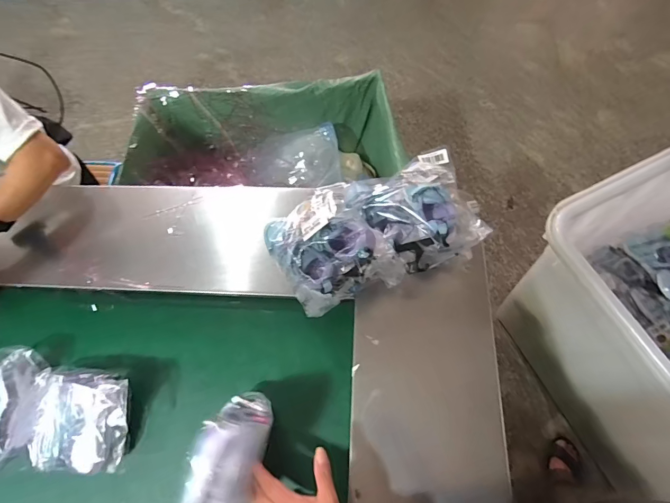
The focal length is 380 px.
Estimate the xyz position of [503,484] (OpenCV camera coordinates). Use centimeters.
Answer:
(25.1, 34.8, 56.5)

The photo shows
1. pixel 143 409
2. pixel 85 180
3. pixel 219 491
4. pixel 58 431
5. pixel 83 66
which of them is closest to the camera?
pixel 219 491

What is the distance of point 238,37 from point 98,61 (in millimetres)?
787

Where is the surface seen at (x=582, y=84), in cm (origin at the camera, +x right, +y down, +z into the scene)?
(112.5, -75.9, 171.9)

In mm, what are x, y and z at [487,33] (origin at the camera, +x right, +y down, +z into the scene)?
(790, -1127, 1956)

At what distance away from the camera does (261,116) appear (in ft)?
3.82

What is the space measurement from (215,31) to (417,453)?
237.4 centimetres

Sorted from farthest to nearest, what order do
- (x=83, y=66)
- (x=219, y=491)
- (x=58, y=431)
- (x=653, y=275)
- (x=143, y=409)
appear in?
1. (x=83, y=66)
2. (x=653, y=275)
3. (x=143, y=409)
4. (x=58, y=431)
5. (x=219, y=491)

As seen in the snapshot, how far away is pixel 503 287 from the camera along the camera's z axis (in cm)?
142.2

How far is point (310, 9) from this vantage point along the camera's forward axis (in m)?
2.12

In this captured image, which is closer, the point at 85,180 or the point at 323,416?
the point at 323,416

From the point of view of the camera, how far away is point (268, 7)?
7.164 feet

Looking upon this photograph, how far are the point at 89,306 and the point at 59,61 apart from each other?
7.081ft

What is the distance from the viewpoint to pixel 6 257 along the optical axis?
2.711ft

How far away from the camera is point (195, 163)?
1281 mm

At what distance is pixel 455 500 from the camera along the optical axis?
57.1 cm

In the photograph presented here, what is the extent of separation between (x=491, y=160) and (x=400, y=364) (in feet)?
4.06

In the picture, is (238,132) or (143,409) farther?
(238,132)

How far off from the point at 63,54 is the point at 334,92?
2066 mm

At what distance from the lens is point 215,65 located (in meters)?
2.05

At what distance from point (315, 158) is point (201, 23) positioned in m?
1.64

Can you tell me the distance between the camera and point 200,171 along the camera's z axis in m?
1.24

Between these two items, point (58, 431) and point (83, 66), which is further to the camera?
point (83, 66)
